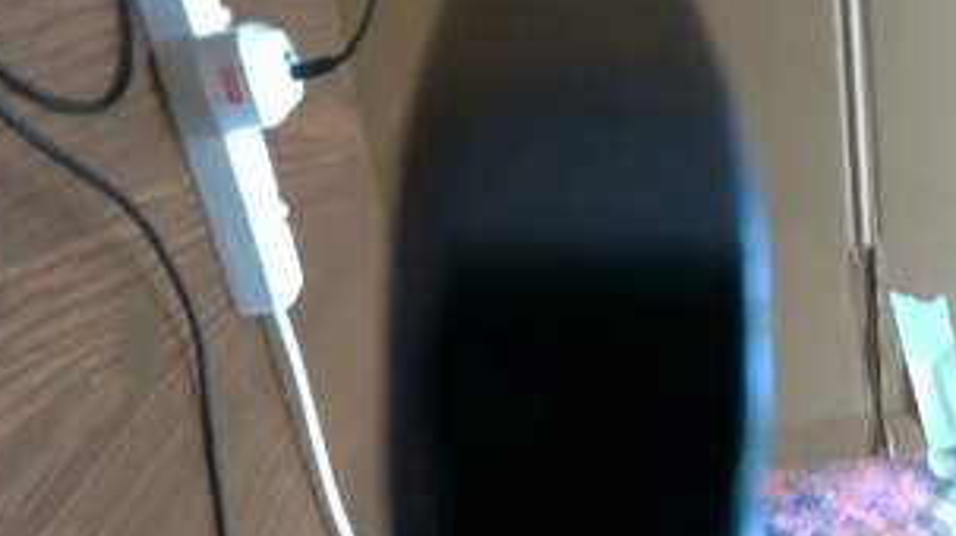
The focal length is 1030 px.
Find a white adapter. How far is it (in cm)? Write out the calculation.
Location: (225, 61)
Edge pixels: (179, 127), (302, 87)
Apparent size = √((302 - 179)² + (127 - 87)²) = 129 px
Actual size ≈ 6.6 cm
Distance = focal length × actual size / apparent size = 1030 × 6.6 / 129 = 52.7 cm
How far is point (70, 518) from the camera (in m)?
0.388
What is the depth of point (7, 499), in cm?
35.4
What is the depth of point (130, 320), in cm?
45.7
